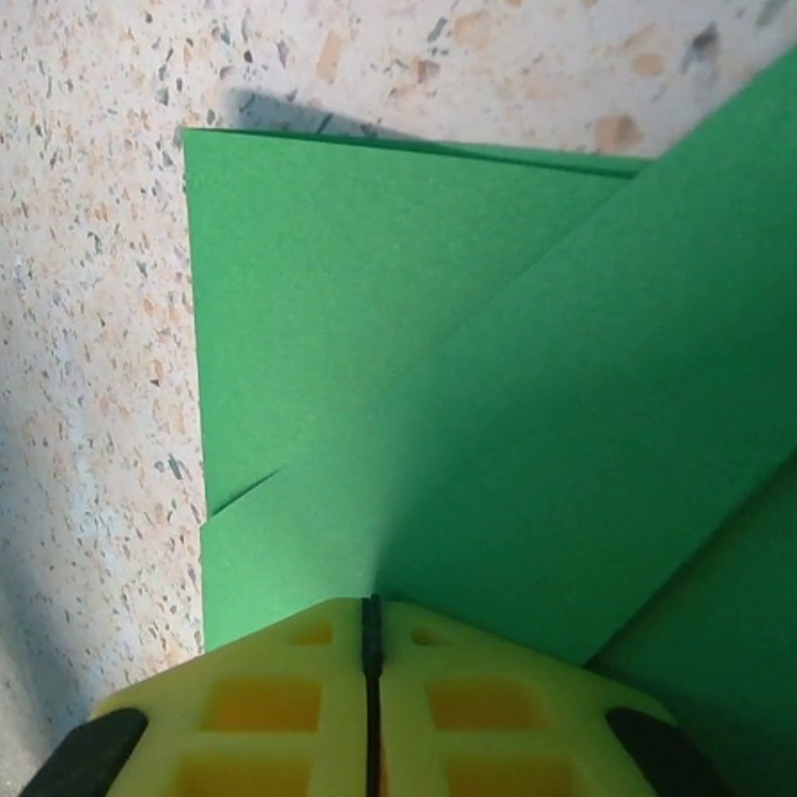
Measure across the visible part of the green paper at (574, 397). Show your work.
True size ≈ 3.0 cm
Opposite edges: (495, 299), (696, 548)
Apparent size = √((696 - 495)² + (548 - 299)²) = 320 px
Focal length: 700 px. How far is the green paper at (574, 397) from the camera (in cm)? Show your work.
Depth = focal length · true size / apparent size = 700 · 3.0 / 320 = 6.6 cm
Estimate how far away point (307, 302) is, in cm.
8.9
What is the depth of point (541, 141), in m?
0.06
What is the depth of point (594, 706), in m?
0.06
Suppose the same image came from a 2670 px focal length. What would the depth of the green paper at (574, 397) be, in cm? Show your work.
Depth = focal length · true size / apparent size = 2670 · 3.0 / 320 = 25.0 cm
